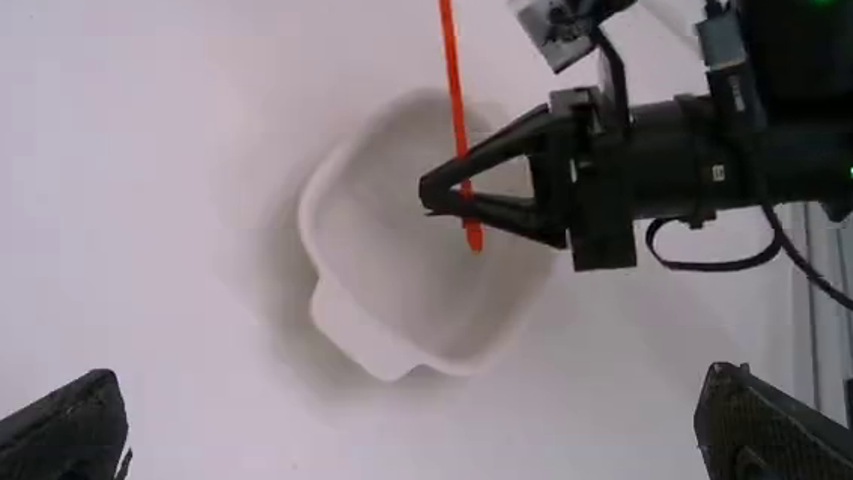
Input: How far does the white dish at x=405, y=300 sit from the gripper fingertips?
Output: 257 mm
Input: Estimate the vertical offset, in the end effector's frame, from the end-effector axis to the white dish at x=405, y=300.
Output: down: 142 mm
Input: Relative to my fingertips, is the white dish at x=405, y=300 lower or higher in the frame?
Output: higher
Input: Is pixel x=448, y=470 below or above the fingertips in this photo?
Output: below
